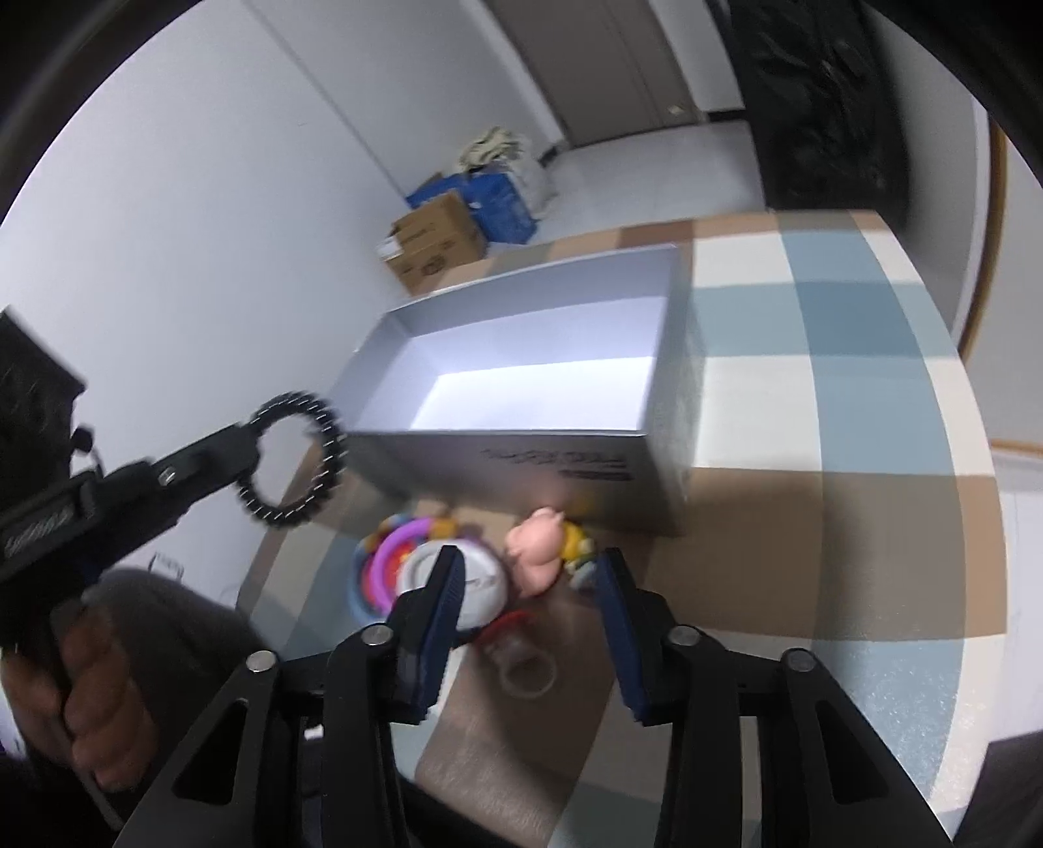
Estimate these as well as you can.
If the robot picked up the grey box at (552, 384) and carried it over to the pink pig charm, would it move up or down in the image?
Down.
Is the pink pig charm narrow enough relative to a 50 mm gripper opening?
Yes.
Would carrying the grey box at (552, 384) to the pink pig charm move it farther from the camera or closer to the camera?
Closer.
